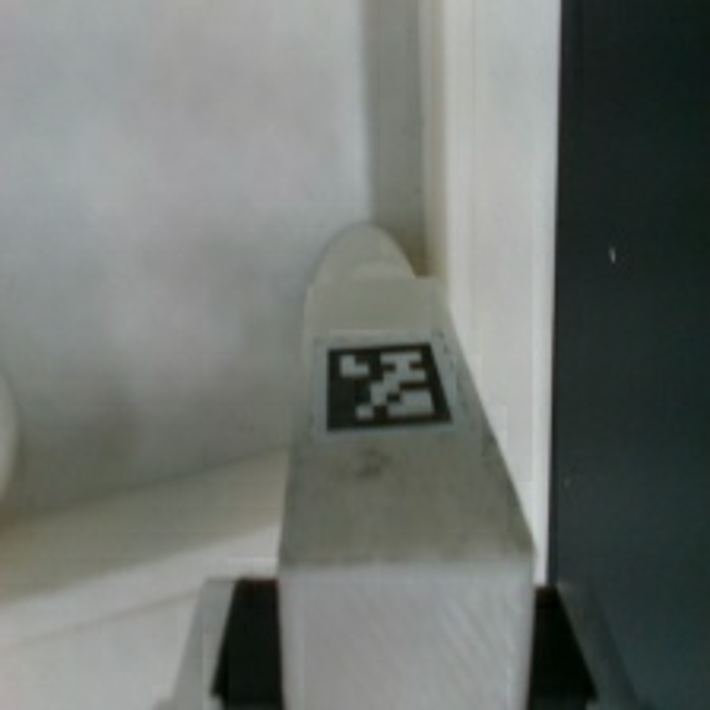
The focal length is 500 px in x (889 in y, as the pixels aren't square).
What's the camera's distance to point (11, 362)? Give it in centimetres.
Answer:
13.9 cm.
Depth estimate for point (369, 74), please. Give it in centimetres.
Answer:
13.8 cm.
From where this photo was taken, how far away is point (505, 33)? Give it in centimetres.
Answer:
11.3 cm.
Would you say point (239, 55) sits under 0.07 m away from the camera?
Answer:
Nope.
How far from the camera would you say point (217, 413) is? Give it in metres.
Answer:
0.150 m.
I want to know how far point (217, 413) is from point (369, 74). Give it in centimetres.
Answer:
7.1 cm.
